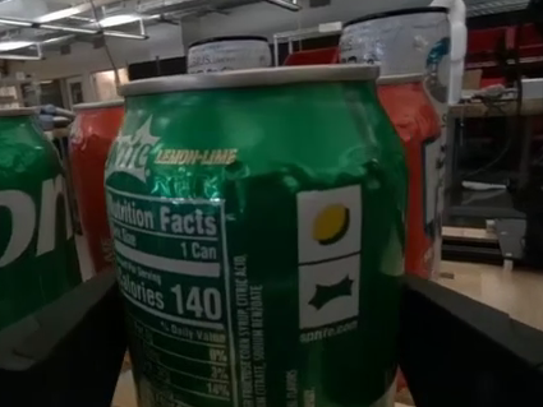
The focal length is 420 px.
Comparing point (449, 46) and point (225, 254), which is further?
point (449, 46)

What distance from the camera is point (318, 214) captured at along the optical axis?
7.1 cm

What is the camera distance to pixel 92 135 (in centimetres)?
17.6

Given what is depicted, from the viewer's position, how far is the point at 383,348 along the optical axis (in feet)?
0.29

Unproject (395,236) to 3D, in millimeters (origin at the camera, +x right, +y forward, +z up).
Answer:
(24, 83, -6)

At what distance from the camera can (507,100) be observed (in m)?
2.85

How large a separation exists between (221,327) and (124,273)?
0.02m

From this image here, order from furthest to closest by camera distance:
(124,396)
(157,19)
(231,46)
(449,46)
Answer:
1. (157,19)
2. (231,46)
3. (449,46)
4. (124,396)

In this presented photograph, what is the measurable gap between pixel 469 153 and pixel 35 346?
3.60 meters

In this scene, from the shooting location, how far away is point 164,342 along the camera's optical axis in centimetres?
7.6

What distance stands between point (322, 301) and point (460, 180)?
3533 millimetres

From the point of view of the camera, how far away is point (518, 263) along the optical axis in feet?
2.27

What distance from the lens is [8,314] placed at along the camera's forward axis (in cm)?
13.1

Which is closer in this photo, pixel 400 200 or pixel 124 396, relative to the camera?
pixel 400 200

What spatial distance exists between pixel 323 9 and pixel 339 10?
0.593ft

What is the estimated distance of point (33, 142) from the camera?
0.14 m

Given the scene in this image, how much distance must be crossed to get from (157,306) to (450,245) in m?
0.77

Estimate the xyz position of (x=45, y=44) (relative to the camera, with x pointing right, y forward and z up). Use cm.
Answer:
(-274.3, 479.5, 194.3)

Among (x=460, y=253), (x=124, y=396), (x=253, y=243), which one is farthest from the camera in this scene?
(x=460, y=253)

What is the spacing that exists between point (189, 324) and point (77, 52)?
5698mm

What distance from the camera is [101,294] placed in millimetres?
80

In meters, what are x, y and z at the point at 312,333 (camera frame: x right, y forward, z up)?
(0.007, 0.076, -0.024)

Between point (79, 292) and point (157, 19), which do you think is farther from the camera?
point (157, 19)
